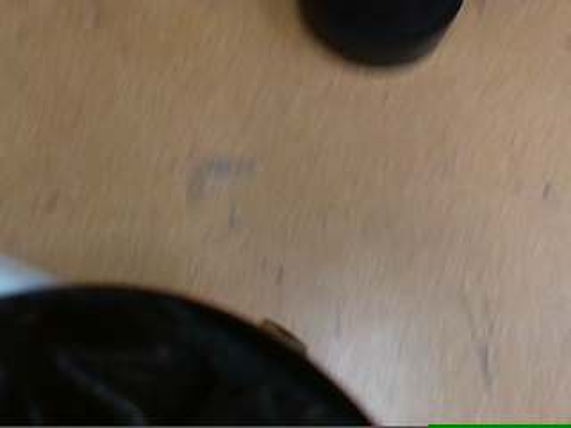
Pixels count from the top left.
the point at (409, 387) observed depth (cm):
33.6
the point at (79, 257) observed depth (cm):
33.9
the point at (311, 321) observed depth (cm):
34.2
the point at (74, 134) observed depth (cm):
35.9
the point at (368, 77) observed depth (cm):
39.3
